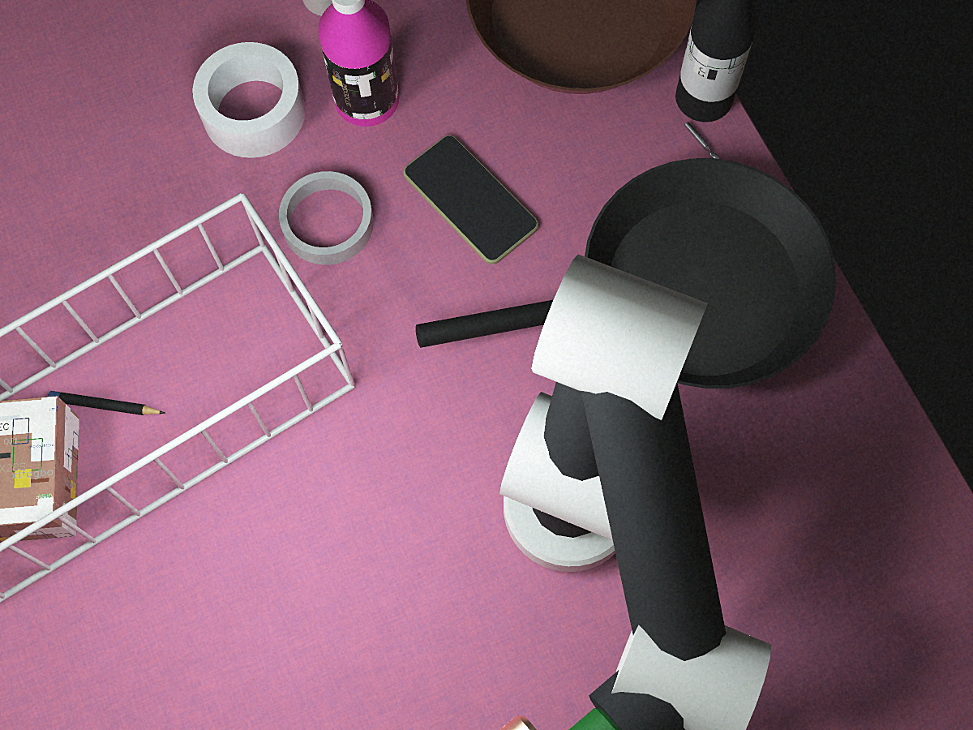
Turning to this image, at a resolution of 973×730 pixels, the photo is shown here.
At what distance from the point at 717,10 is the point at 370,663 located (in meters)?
0.67

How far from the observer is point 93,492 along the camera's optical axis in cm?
108.2

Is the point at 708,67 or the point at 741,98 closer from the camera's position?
the point at 708,67

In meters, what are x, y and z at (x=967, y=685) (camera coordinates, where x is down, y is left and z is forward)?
(0.284, -0.426, 1.135)

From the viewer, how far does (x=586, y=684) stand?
3.739 feet

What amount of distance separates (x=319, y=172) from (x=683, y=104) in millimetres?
379

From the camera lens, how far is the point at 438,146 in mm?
1313

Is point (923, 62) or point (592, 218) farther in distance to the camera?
point (923, 62)

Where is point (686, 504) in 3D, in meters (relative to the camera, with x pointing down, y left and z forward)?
(0.102, -0.145, 0.932)

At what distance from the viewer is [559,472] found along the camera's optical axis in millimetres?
1010

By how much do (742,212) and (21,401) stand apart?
2.347 feet

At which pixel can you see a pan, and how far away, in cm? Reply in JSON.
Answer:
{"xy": [711, 258], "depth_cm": 127.2}

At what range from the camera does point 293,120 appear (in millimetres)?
1304

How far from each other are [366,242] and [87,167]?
0.994 ft

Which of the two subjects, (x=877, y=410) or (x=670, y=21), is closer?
(x=877, y=410)

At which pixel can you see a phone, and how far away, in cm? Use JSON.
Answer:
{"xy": [471, 199], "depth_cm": 129.2}

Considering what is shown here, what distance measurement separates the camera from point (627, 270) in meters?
1.27

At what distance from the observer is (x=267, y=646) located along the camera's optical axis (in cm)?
115.4

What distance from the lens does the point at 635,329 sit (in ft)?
2.90
